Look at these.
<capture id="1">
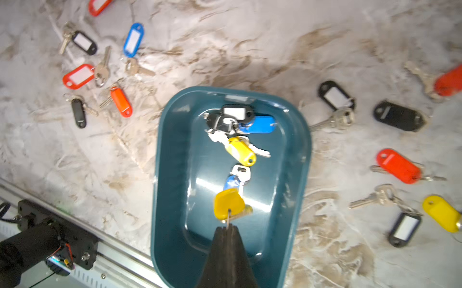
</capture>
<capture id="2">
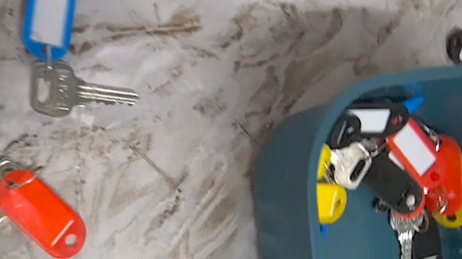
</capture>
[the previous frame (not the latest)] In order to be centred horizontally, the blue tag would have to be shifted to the right.
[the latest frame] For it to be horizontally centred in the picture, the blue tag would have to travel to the right.
